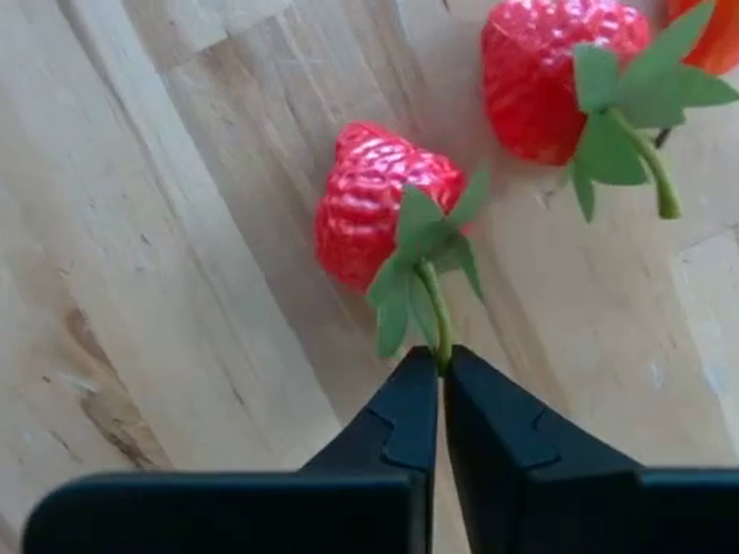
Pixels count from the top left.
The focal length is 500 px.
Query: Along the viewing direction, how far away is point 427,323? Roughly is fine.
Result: 10 cm
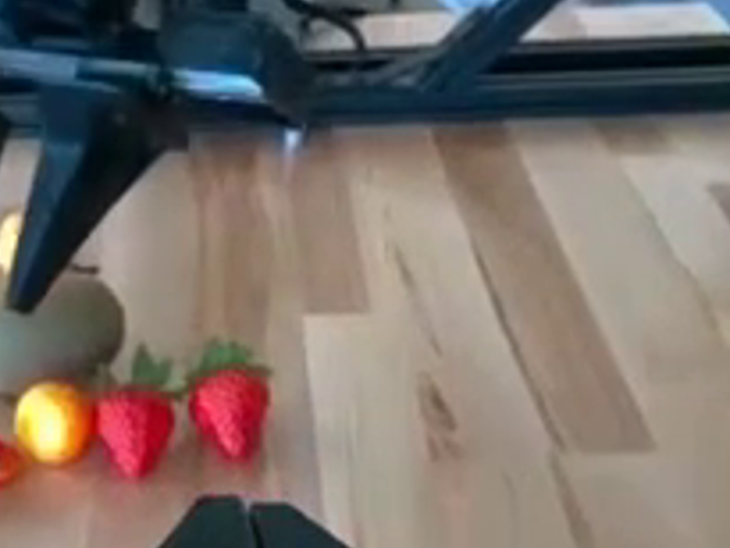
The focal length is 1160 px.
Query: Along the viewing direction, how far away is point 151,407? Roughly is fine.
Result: 45 cm
